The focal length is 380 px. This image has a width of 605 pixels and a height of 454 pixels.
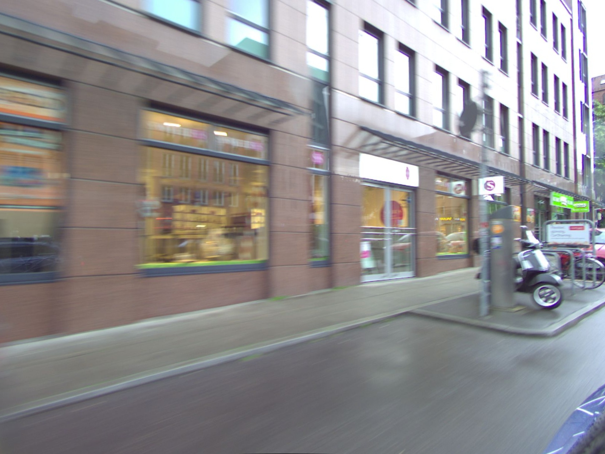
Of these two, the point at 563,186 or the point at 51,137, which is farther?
the point at 563,186

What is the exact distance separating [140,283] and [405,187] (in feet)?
25.4

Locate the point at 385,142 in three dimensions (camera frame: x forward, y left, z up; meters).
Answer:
(10.00, -2.18, 2.14)

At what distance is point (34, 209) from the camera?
4940mm

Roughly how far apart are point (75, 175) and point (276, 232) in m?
3.63

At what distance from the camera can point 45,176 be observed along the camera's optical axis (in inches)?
198

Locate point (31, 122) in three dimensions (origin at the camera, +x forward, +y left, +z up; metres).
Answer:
(4.81, 3.59, 1.33)

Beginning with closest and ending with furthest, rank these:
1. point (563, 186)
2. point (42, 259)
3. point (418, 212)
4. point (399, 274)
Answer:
point (42, 259), point (399, 274), point (418, 212), point (563, 186)

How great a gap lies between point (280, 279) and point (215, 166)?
5.74 m

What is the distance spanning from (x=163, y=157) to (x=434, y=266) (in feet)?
28.1

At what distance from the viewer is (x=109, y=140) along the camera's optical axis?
5399 mm

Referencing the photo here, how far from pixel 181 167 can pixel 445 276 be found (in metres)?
8.65

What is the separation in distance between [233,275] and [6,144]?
3884 mm

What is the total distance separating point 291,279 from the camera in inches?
304

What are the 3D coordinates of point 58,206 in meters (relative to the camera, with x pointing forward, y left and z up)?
(5.08, 3.39, 0.28)

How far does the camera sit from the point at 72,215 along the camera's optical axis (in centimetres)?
508

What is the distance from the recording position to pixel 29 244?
4851mm

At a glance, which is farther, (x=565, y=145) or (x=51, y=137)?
(x=565, y=145)

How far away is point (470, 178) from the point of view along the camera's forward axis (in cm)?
1357

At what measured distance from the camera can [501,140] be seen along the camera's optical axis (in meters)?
15.1

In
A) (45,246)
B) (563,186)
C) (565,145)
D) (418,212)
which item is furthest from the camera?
(565,145)

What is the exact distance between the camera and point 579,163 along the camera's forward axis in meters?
23.3

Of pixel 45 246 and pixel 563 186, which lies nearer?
pixel 45 246
